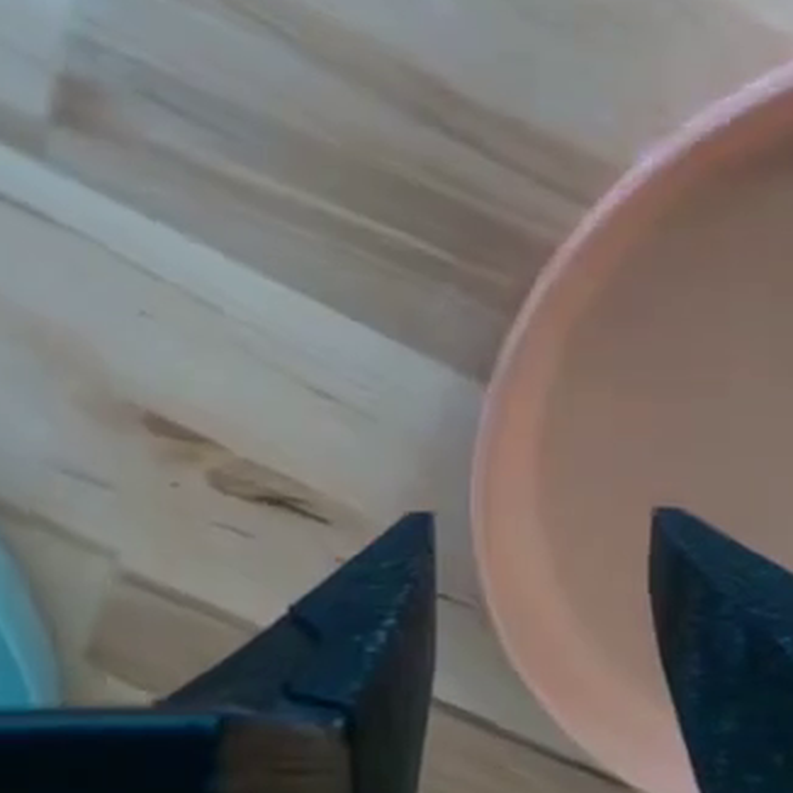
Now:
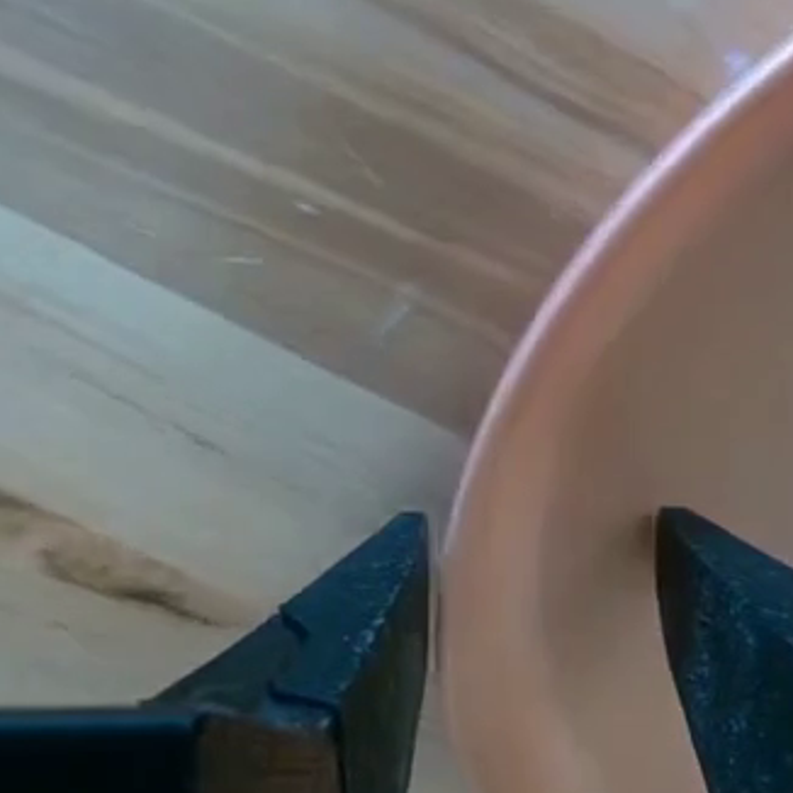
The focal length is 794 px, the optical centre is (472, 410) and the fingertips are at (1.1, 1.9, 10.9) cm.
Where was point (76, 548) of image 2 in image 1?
[232, 468]
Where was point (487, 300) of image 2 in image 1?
[497, 298]
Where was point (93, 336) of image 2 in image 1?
[255, 325]
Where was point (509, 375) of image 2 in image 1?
[504, 356]
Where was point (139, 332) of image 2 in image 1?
[283, 321]
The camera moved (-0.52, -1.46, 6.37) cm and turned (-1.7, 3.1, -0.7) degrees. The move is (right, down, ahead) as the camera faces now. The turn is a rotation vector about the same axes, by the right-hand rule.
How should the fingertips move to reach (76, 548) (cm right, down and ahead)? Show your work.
Match in image 1: (232, 468)
Lens distortion: small
With the camera's turn undone = (232, 468) rotated by (1.7, -3.1, 0.7) degrees = (184, 442)
Parallax in x = 184 − 76 = 108 px
Pixels from centre = 184 − 472 = -288 px
Depth = (focal length × move right − pixels from centre × move ahead) ÷ parallax = (794 × (-0.52) − (-288) × 6.37) ÷ 108 = (-412.88 − (-1834.56)) ÷ 108 = 1421.68 ÷ 108 = 13.2 cm
Right of the camera = (x − centre x) × depth ÷ focal length = (76 − 472) × 13.2 ÷ 794 = -6.6 cm
Down from the camera = (y − centre y) × depth ÷ focal length = (548 − 410) × 13.2 ÷ 794 = 2.3 cm
Offset = (right, down, depth) − fingertips = (-6.6, 2.3, 13.2) − (1.1, 1.9, 10.9) = (-7.7, 0.4, 2.3) cm
Between the fingers? no
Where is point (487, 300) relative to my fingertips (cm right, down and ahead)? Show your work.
Match in image 1: (497, 298)
Lens distortion: small
With the camera's turn undone = (497, 298) rotated by (1.7, -3.1, 0.7) degrees = (456, 274)
Parallax in x = 456 − 487 = -31 px
Pixels from centre = 456 − 472 = -16 px
Depth = (focal length × move right − pixels from centre × move ahead) ÷ parallax = (794 × (-0.52) − (-16) × 6.37) ÷ (-31) = (-412.88 − (-101.92)) ÷ (-31) = -310.96 ÷ (-31) = 10.0 cm
Right of the camera = (x − centre x) × depth ÷ focal length = (487 − 472) × 10.0 ÷ 794 = 0.2 cm
Down from the camera = (y − centre y) × depth ÷ focal length = (300 − 410) × 10.0 ÷ 794 = -1.4 cm
Offset = (right, down, depth) − fingertips = (0.2, -1.4, 10.0) − (1.1, 1.9, 10.9) = (-0.9, -3.3, -0.9) cm
Between the fingers? no
